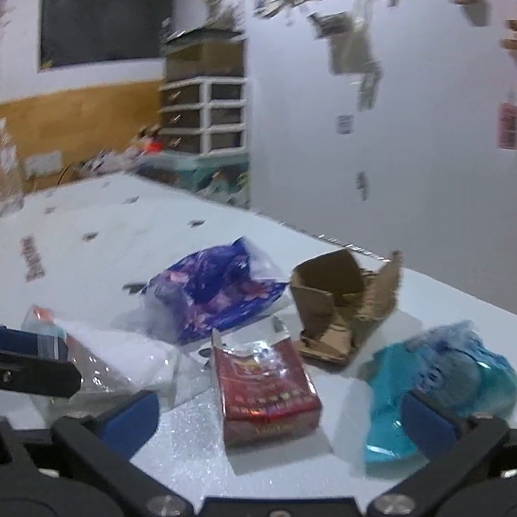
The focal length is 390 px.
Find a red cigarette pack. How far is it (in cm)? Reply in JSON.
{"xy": [265, 390], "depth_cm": 21.6}
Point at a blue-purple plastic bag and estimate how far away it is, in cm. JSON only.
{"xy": [218, 290], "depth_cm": 33.0}
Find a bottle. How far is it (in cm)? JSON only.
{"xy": [6, 165], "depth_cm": 67.8}
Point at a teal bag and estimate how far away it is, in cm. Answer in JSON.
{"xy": [437, 385], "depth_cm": 19.2}
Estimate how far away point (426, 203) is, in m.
0.921
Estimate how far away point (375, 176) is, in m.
1.019
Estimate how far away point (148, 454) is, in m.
0.200
